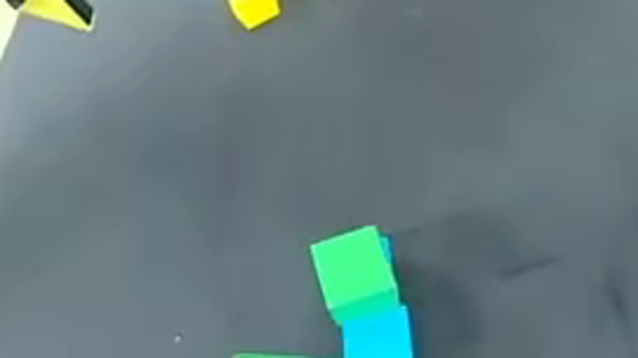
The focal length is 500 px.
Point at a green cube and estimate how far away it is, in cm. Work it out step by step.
Position in the image: (359, 286)
Opposite edges: (343, 236), (367, 314)
Span in pixels = √((367 - 343)² + (314 - 236)²) = 82 px
Physical span ≈ 3.5 cm
Distance from the camera = focal length × physical span / span in pixels = 500 × 3.5 / 82 = 21.3 cm
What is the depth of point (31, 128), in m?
0.39
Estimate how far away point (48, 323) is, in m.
0.29
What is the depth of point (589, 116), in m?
0.27
